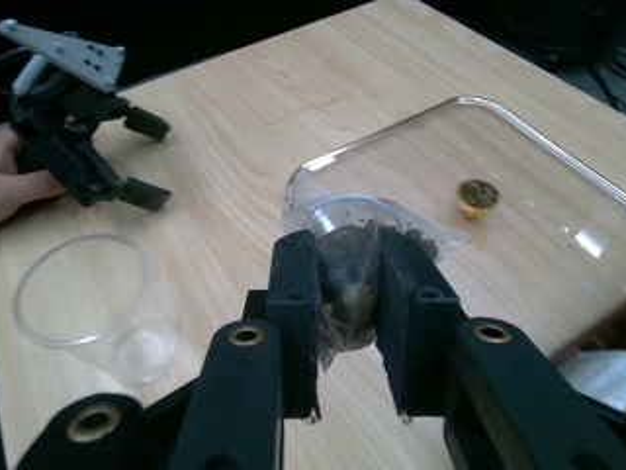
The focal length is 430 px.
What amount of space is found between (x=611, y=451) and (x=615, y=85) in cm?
189.9

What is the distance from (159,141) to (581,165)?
407 millimetres

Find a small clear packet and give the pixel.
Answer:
(343,210)

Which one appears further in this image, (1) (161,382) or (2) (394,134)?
(2) (394,134)

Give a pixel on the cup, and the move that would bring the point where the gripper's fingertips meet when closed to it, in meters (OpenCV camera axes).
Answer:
[83, 302], offset (-0.184, 0.045, 0.211)

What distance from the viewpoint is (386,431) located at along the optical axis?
0.863 ft

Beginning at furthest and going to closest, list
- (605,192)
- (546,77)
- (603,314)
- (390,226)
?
(546,77) > (605,192) > (603,314) > (390,226)

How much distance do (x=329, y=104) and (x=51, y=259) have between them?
0.308 metres

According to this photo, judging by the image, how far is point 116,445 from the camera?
5.2 centimetres

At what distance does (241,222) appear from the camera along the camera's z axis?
367mm

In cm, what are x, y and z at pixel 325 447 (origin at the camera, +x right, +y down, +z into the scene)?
(0.8, 12.9, 25.8)

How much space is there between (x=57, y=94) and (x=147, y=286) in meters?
0.160

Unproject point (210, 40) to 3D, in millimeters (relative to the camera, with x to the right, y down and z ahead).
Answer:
(-241, -458, 992)

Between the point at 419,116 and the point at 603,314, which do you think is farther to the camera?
the point at 419,116

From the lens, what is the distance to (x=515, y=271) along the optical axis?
0.330m

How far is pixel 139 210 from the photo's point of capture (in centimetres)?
37.8

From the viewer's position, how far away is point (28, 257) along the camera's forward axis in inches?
13.79

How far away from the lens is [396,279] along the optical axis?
85mm

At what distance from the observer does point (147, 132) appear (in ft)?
1.400
